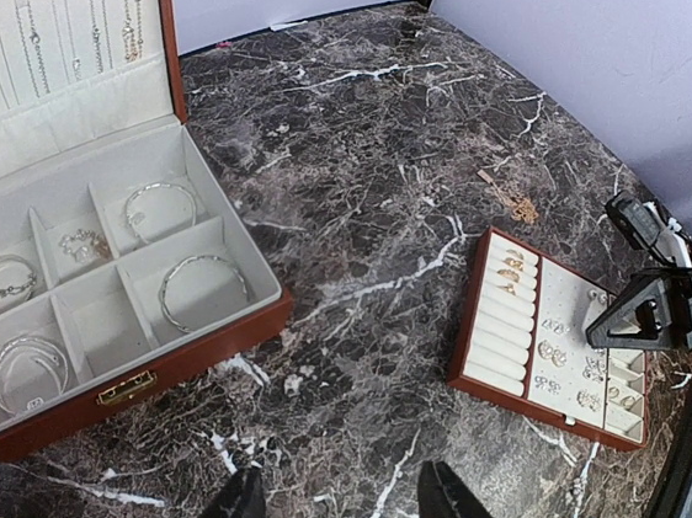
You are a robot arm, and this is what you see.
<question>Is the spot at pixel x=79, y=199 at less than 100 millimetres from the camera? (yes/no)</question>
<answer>no</answer>
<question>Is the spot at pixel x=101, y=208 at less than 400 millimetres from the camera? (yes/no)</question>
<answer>yes</answer>
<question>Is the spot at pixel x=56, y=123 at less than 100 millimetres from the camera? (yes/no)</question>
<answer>no</answer>
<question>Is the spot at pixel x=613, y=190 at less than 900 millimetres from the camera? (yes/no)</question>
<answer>yes</answer>
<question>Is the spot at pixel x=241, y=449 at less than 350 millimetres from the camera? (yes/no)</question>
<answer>yes</answer>
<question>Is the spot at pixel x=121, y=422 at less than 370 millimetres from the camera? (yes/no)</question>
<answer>yes</answer>
